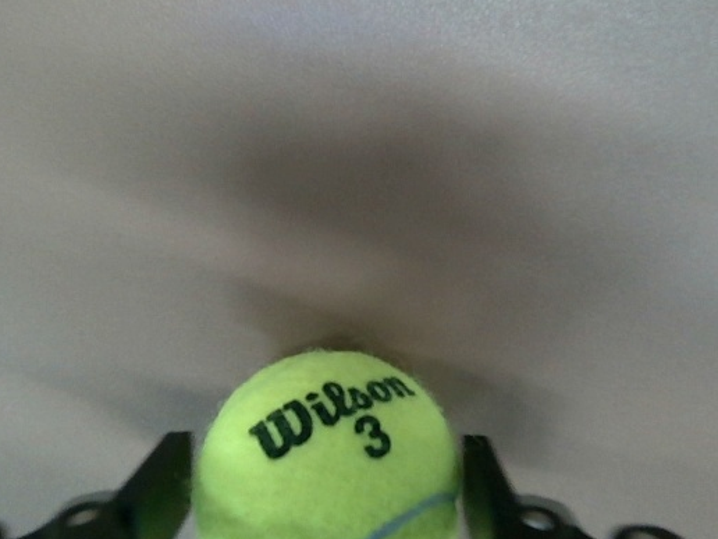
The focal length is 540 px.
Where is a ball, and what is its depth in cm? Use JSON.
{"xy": [327, 468], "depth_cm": 10.7}
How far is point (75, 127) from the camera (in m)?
0.145
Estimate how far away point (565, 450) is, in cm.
16.6
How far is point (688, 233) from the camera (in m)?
0.137
